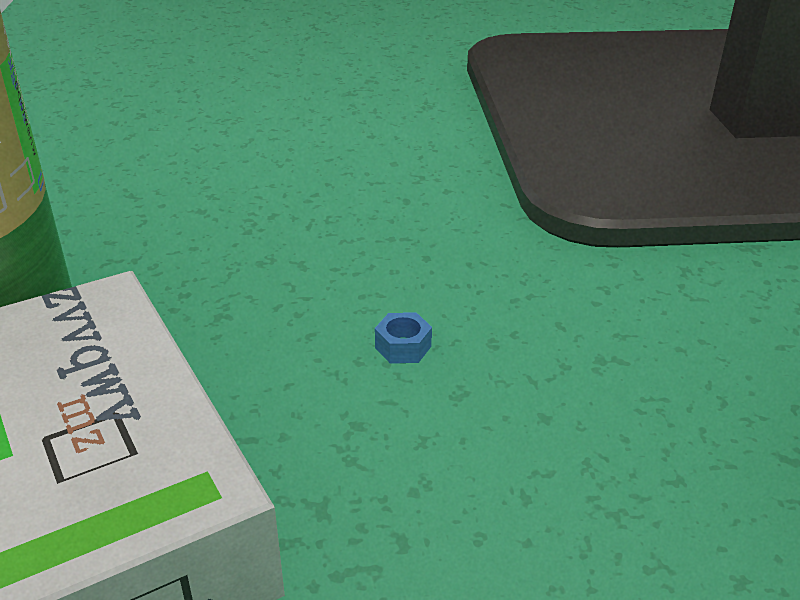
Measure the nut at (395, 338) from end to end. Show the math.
True size: about 1.4 cm
Edges: (375, 338), (431, 338)
Size in pixels = 431 - 375 = 56 px
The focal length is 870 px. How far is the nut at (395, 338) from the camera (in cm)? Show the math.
Distance from the camera = focal length * true size / size in pixels = 870 * 1.4 / 56 = 21.8 cm
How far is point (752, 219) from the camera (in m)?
0.265
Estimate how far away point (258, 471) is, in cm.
19.2
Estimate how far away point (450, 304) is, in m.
0.244
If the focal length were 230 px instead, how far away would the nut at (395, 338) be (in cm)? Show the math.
Distance from the camera = focal length * true size / size in pixels = 230 * 1.4 / 56 = 5.8 cm
